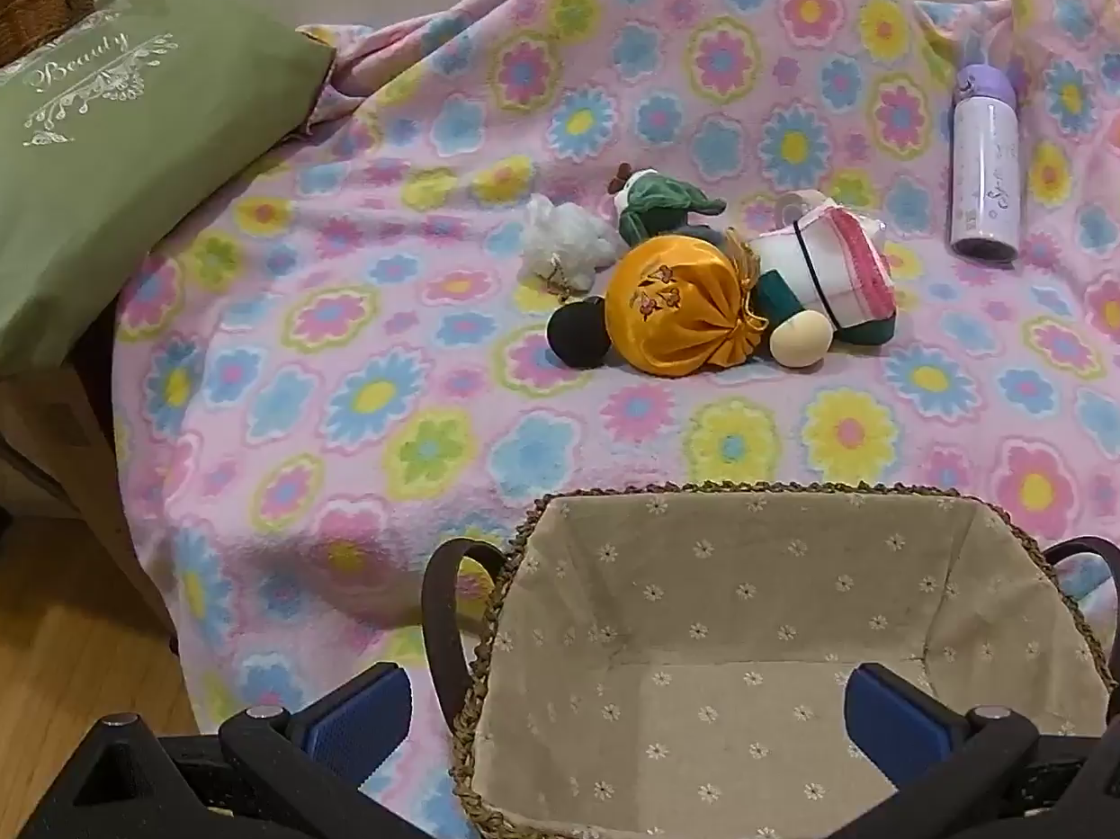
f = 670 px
What horizontal direction, left or right, takes the lilac bottle to the white fluffy ball located at [563, 238] in this picture?
left
Does the black ball located at [578, 334] measure narrower than 6.1 centimeters?
Yes.
Which lateral direction should the white-and-pink rolled cloth located at [823, 274] be displaced in so that it is horizontally centred in the frame, the camera remaining stationary?
left
To place the lilac bottle at the black ball located at [578, 334], would a person move it down or up in the picture?
down
